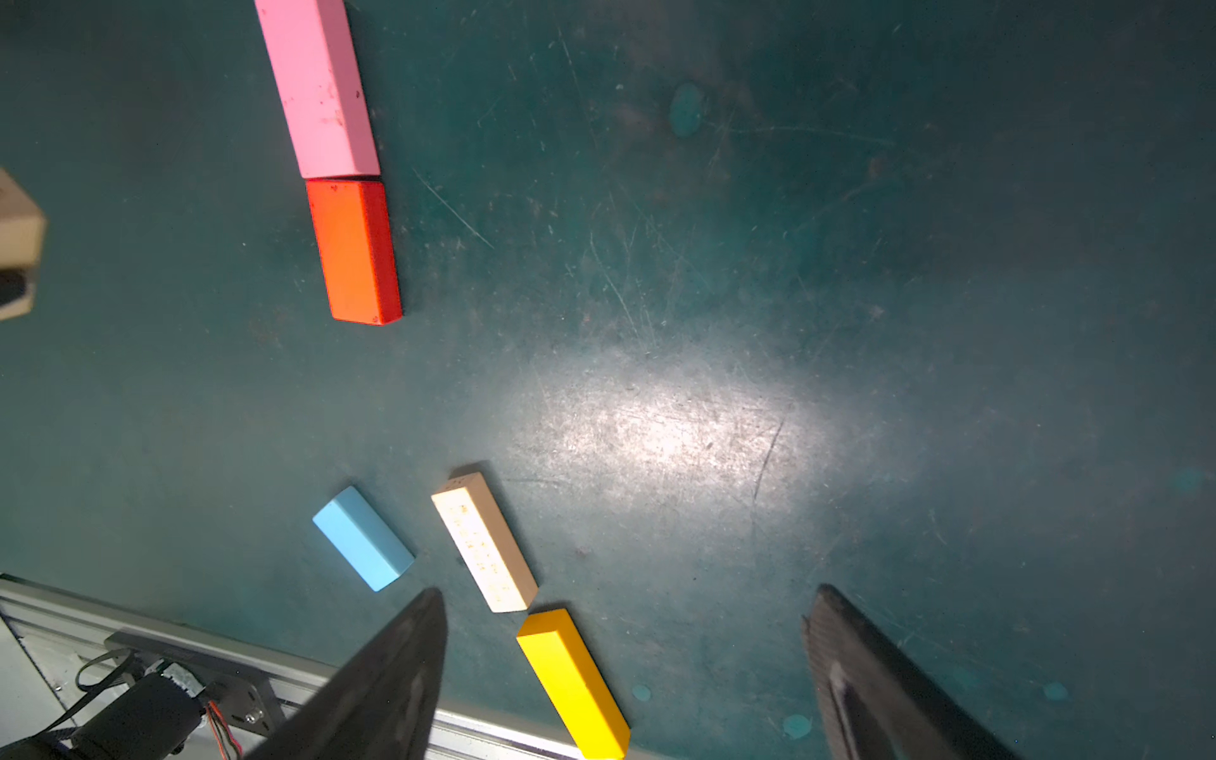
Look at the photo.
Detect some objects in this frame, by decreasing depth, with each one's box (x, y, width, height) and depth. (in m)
1. light blue block: [313, 486, 101, 106], 0.256 m
2. yellow block: [517, 609, 113, 151], 0.241 m
3. beige wooden block: [432, 472, 106, 140], 0.223 m
4. orange block: [307, 179, 95, 146], 0.188 m
5. pink block: [256, 0, 124, 179], 0.165 m

